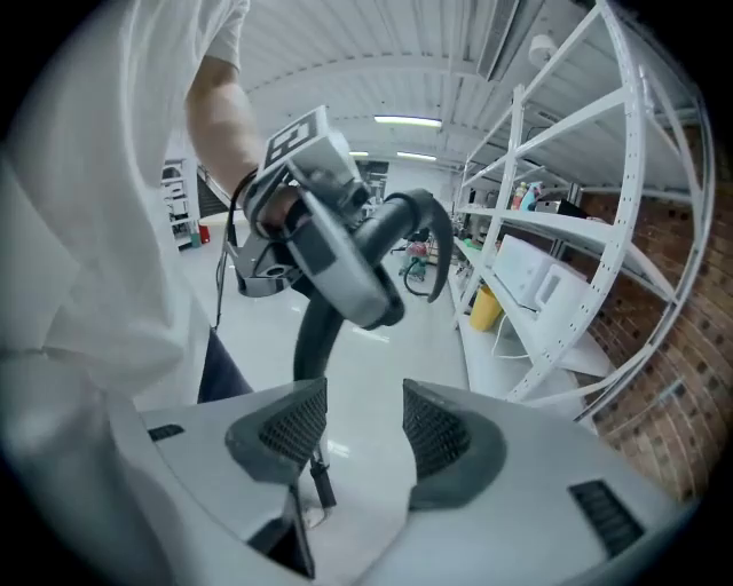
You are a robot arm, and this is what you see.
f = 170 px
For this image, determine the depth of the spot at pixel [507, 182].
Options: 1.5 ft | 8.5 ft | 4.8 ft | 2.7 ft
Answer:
2.7 ft
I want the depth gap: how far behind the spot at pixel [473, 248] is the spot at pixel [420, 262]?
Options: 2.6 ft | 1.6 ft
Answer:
1.6 ft
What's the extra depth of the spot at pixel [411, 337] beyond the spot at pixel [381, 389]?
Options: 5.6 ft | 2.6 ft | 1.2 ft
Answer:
1.2 ft
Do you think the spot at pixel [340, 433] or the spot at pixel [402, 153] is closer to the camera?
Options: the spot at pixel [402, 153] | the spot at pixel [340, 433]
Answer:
the spot at pixel [340, 433]
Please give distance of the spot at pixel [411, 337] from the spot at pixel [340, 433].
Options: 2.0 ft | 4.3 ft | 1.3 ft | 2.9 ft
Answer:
2.9 ft
